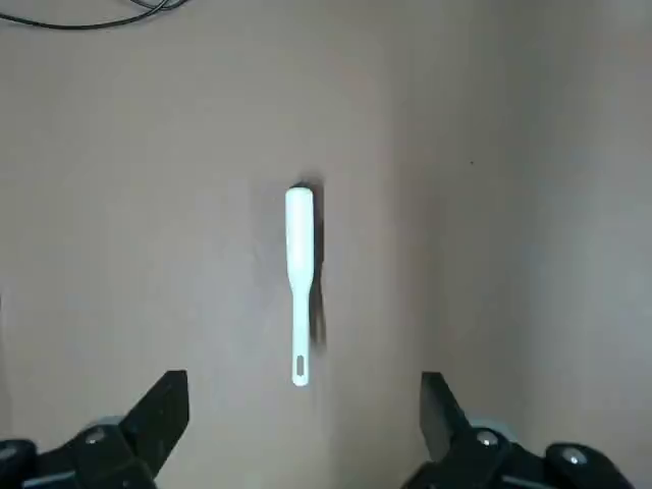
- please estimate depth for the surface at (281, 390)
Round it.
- I'd say 25 inches.
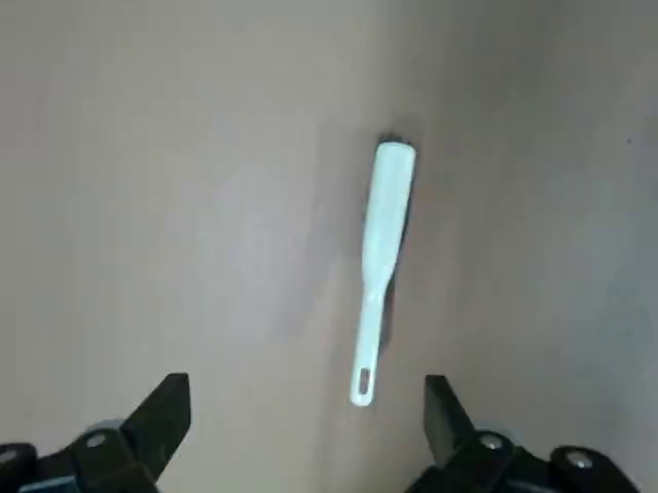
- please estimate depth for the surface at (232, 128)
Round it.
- I'd say 18 inches.
